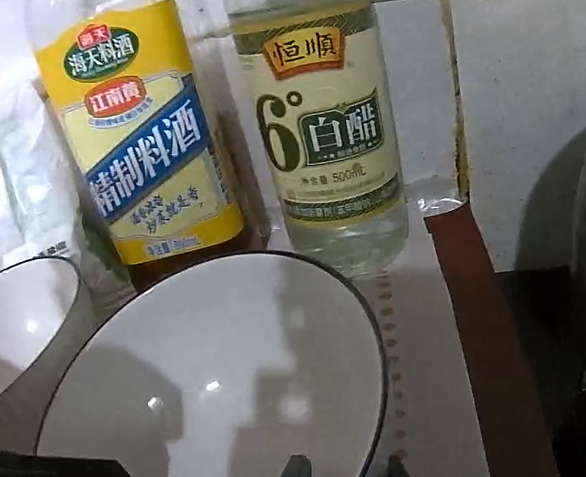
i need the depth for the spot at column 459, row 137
0.288 meters.
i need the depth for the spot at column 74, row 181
0.295 meters.
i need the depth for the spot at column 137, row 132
0.236 meters.
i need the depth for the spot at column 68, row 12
0.218 meters.
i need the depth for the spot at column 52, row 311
0.248 meters.
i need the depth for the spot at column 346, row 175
0.239 meters.
